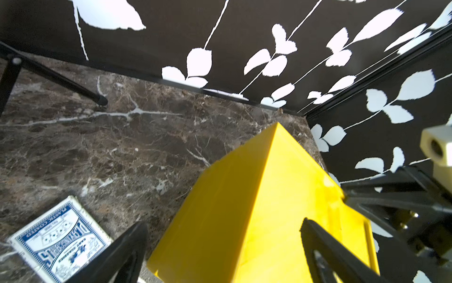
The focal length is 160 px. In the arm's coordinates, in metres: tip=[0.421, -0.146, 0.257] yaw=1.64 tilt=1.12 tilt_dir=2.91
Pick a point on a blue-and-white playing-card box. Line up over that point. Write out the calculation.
Blue-and-white playing-card box: at (60, 242)
Where the gripper would land: (148, 238)
Error right in the image ~ -0.110 m
Error up in the image ~ -0.005 m
Image right, in the arm's axes = (cos(yaw), sin(yaw)) = (cos(1.64), sin(1.64)) = (-0.069, 0.998)
Image up, in the arm's axes = (-sin(yaw), cos(yaw)) = (-0.998, -0.069)
Move = error right * image right + error up * image up = -0.110 * (-0.069, 0.998) + (-0.005) * (-0.998, -0.069) = (0.013, -0.109) m
Goal = tip + move = (0.421, -0.146) + (0.013, -0.109) = (0.434, -0.255) m
Length of the move = sqrt(0.013**2 + (-0.109)**2) = 0.110 m
Lined up before the move (within 0.02 m)? 0.110 >= 0.02, so no
